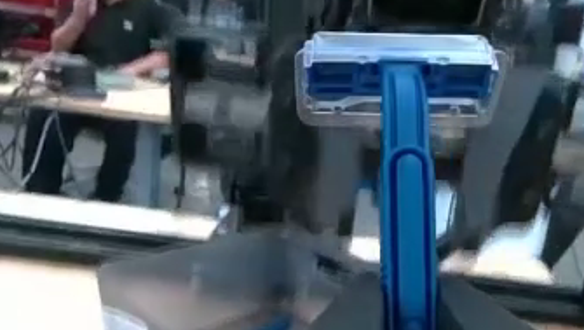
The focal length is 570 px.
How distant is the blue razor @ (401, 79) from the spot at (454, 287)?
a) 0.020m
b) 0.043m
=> b) 0.043m
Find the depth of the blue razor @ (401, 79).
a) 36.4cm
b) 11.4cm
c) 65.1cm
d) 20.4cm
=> b) 11.4cm
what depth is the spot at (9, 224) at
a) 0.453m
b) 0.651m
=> b) 0.651m
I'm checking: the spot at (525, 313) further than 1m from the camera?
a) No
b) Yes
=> a) No
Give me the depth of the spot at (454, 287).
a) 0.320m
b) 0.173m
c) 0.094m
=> c) 0.094m
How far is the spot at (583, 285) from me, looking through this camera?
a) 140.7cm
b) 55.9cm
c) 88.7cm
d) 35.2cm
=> b) 55.9cm
